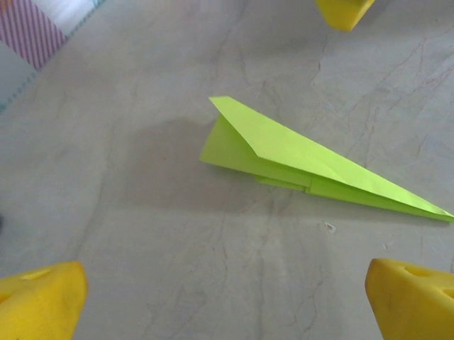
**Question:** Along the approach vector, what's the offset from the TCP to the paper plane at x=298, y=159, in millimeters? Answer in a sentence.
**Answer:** Along the tool axis, the paper plane at x=298, y=159 sits beyond the tool tip by 115 millimeters.

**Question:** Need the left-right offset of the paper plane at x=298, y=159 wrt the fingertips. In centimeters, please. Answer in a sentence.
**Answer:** Lining my fingers up with the paper plane at x=298, y=159 takes a sideways move of 5.4 centimeters to the right.

